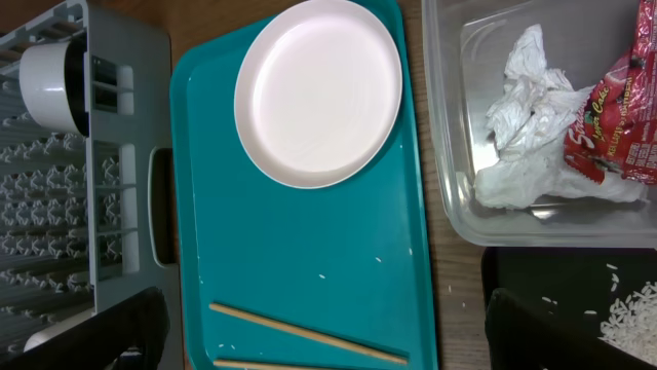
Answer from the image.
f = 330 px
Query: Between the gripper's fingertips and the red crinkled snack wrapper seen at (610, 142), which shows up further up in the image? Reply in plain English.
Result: The red crinkled snack wrapper seen at (610, 142) is further up in the image.
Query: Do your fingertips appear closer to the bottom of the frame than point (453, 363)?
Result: No.
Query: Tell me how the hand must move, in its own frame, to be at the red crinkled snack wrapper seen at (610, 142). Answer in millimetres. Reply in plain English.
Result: Reaching the red crinkled snack wrapper seen at (610, 142) means the fingers travel 170 mm right, 11 mm up and 120 mm forward.
